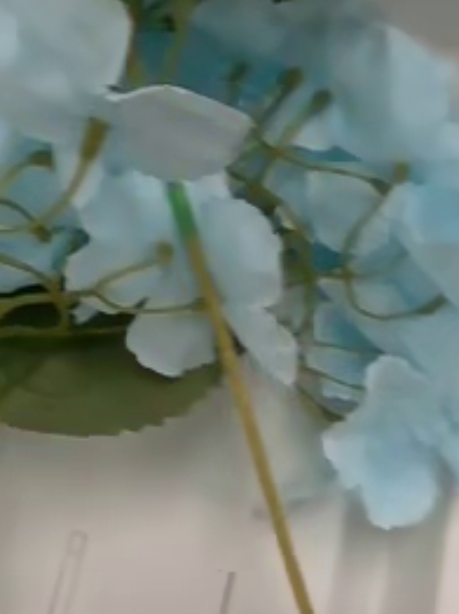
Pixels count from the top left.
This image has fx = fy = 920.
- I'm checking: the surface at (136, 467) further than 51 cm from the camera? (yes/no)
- no
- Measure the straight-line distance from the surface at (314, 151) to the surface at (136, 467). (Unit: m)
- 0.113 m
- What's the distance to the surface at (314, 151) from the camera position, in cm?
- 27.0 cm
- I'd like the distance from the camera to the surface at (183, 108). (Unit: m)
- 0.198 m
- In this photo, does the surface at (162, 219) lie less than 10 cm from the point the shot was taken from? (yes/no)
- no
